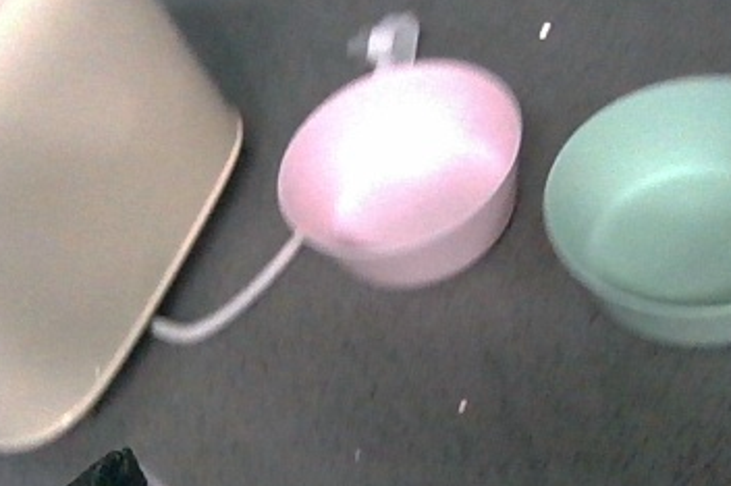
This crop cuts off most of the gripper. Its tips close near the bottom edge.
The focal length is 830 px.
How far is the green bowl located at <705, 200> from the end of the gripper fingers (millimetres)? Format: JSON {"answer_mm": 300}
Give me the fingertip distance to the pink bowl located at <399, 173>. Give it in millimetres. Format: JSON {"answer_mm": 339}
